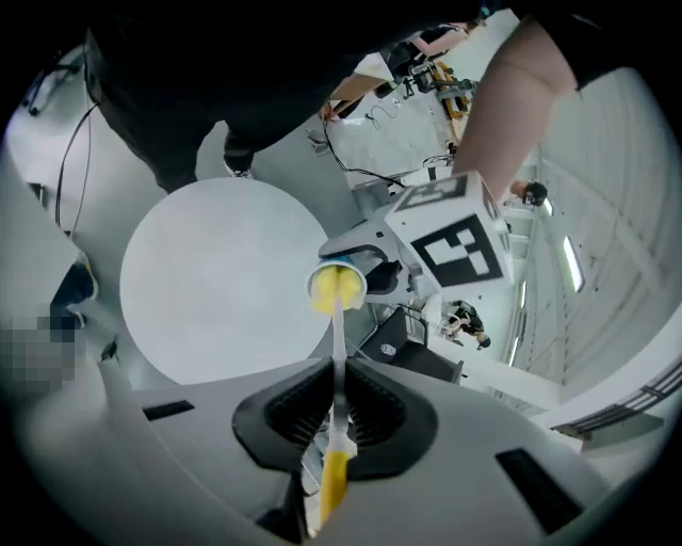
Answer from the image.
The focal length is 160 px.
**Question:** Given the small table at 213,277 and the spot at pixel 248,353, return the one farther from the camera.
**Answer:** spot at pixel 248,353

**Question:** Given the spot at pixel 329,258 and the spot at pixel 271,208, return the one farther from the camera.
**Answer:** spot at pixel 271,208

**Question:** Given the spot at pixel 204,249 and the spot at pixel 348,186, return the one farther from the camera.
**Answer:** spot at pixel 348,186

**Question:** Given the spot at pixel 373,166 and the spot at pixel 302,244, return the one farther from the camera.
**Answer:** spot at pixel 373,166

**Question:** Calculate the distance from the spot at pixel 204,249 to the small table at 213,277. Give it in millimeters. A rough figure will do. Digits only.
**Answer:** 60

